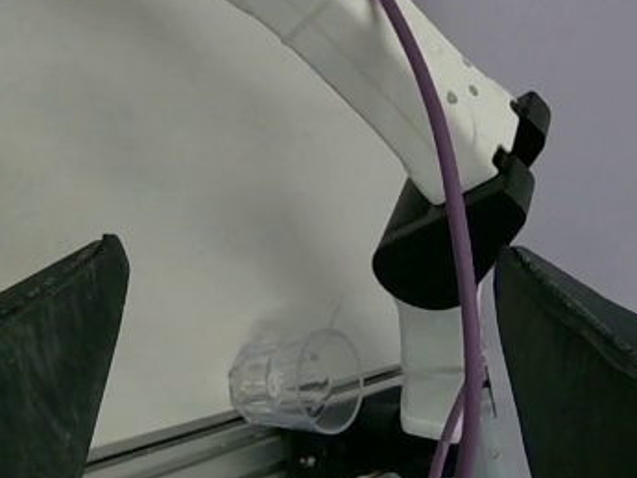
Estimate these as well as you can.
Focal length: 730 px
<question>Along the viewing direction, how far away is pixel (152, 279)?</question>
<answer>It's roughly 592 millimetres from the lens.</answer>
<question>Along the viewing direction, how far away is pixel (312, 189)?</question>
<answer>It's roughly 760 millimetres from the lens.</answer>
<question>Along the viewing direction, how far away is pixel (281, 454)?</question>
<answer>It's roughly 670 millimetres from the lens.</answer>
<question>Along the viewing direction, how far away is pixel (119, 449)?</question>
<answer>It's roughly 549 millimetres from the lens.</answer>
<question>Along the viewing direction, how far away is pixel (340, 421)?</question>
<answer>It's roughly 618 millimetres from the lens.</answer>
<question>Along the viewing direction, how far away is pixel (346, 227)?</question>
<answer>It's roughly 794 millimetres from the lens.</answer>
